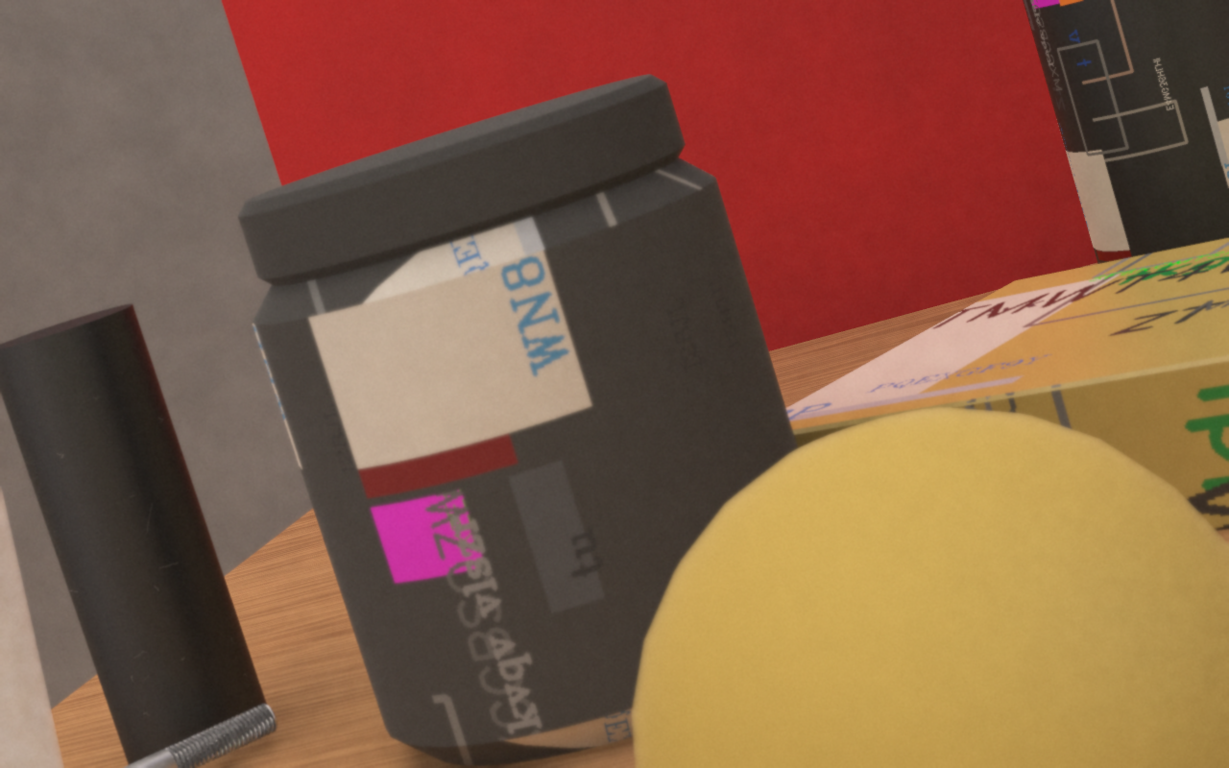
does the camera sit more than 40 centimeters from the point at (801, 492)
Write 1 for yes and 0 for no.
0
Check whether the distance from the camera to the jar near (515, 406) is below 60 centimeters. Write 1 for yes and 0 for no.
1
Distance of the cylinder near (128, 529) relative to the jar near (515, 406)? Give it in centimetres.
12.0 centimeters
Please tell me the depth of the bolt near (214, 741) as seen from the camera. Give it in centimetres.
52.0 centimeters
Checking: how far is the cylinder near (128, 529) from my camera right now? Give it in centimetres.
53.0 centimeters
